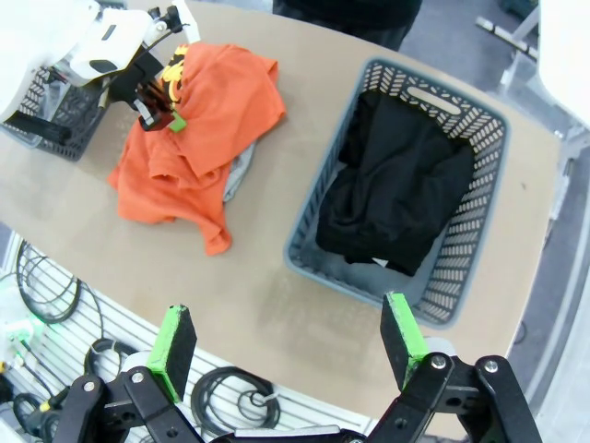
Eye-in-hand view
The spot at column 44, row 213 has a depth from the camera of 534mm.
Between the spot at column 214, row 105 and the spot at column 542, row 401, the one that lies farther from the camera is the spot at column 542, row 401.
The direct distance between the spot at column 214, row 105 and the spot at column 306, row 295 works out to 312mm.
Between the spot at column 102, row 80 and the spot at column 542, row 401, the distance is 1937mm.
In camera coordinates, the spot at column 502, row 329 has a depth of 469mm.
